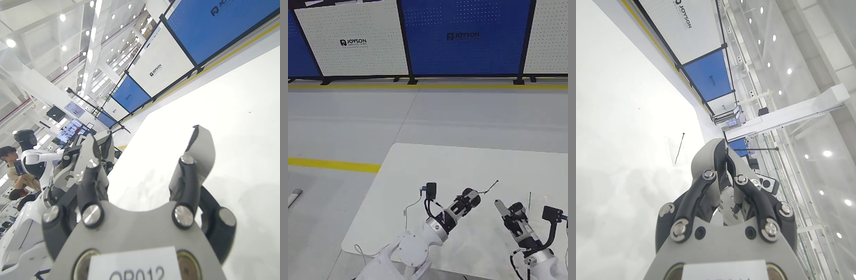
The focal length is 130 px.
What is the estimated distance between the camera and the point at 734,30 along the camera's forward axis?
4685 mm

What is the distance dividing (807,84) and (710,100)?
2.498 meters

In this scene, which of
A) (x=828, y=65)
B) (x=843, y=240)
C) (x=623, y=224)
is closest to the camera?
(x=623, y=224)

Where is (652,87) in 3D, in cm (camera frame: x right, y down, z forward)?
(-19.6, -16.2, 39.5)

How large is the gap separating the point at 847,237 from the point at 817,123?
317.0 cm

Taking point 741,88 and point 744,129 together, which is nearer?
point 744,129

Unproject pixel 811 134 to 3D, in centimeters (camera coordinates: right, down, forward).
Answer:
(279.5, -17.4, 335.3)

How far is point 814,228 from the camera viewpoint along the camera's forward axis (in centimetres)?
349.8

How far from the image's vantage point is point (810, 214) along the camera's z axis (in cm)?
375.5

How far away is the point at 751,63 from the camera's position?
4.805m

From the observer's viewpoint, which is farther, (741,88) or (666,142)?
(741,88)

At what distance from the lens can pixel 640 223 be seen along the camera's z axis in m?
0.210

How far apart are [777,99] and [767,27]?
2.221 m

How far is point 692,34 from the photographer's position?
1.838 meters

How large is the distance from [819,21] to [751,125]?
8.347 ft

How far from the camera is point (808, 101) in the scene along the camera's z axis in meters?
2.695

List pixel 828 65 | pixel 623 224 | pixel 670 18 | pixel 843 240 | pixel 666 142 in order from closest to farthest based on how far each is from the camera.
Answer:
1. pixel 623 224
2. pixel 666 142
3. pixel 670 18
4. pixel 828 65
5. pixel 843 240

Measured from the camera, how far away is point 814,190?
3.624 metres

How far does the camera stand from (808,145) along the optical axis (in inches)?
138.87

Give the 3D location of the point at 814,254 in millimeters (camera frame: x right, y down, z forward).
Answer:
(3381, 3944, 3520)

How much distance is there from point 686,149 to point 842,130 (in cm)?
353.6

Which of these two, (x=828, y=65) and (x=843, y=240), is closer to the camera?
(x=828, y=65)

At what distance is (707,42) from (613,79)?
7.249 ft
